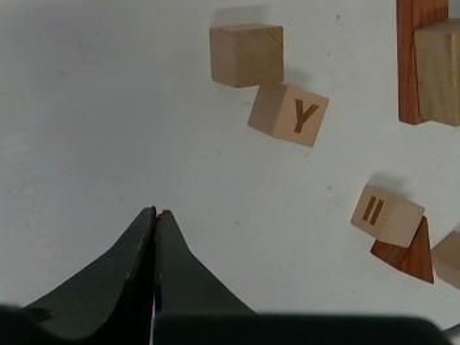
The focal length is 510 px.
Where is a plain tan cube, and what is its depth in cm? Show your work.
Location: (248, 53)
Endpoints: (211, 57), (282, 55)
Apparent span = √((282 − 211)² + (57 − 55)²) = 71 px
Actual span ≈ 3.8 cm
Depth = focal length × actual span ÷ apparent span = 510 × 3.8 ÷ 71 = 27.3 cm
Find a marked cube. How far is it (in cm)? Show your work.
Location: (388, 217)
Endpoints: (358, 205), (416, 229)
Apparent span = √((416 − 358)² + (229 − 205)²) = 63 px
Actual span ≈ 4.1 cm
Depth = focal length × actual span ÷ apparent span = 510 × 4.1 ÷ 63 = 33.2 cm
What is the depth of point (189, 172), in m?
0.31
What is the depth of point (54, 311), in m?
0.07
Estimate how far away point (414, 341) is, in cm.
3.2
